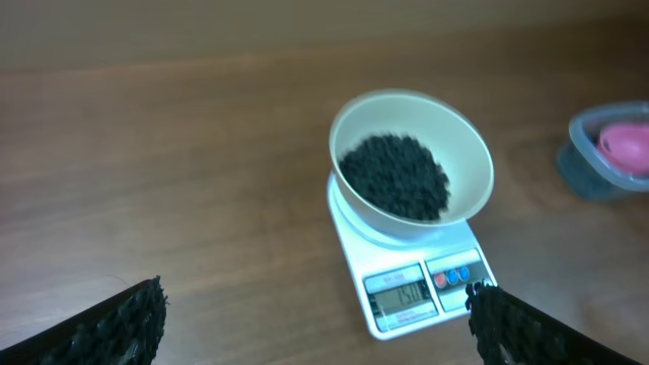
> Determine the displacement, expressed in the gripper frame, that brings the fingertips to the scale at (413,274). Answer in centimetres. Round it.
Right: 9 centimeters, down: 17 centimeters, forward: 20 centimeters.
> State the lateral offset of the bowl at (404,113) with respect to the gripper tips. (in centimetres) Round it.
Right: 9 centimeters.
